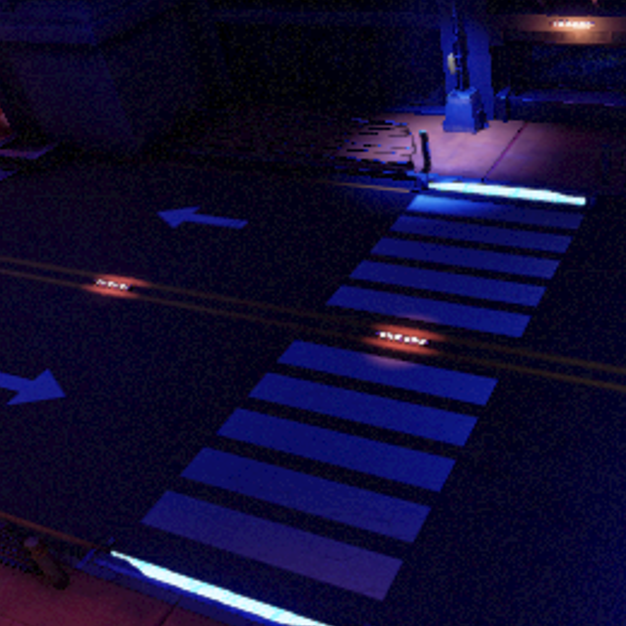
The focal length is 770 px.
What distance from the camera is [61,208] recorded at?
24.1 metres

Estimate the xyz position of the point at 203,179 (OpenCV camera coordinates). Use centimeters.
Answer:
(-302, -389, 2391)

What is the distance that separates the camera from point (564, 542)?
36.2 feet

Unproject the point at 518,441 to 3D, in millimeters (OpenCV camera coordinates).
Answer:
(3589, 2238, 12846)

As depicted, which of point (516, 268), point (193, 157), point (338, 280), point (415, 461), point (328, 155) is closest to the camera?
point (415, 461)

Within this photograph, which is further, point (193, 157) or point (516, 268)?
point (193, 157)

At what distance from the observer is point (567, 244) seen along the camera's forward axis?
1733 centimetres

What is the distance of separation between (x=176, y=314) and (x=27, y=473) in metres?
4.83

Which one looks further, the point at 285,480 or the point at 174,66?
the point at 174,66

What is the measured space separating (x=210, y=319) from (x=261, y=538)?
21.4 ft

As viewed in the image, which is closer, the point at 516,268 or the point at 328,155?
the point at 516,268

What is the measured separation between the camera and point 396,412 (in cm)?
1412

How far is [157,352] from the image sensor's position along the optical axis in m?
17.3

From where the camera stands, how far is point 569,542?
11.0m

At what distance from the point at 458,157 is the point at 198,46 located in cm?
1058

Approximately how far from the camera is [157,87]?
2595cm

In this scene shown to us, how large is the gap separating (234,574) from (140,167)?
53.6ft

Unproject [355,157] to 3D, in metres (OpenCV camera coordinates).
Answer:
(1.35, -4.43, 22.52)

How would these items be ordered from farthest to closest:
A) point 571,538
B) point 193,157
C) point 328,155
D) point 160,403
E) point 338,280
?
point 193,157 → point 328,155 → point 338,280 → point 160,403 → point 571,538

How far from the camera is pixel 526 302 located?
627 inches

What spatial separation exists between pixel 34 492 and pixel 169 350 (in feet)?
13.2

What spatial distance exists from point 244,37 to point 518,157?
11081 millimetres

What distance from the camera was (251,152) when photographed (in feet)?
79.8
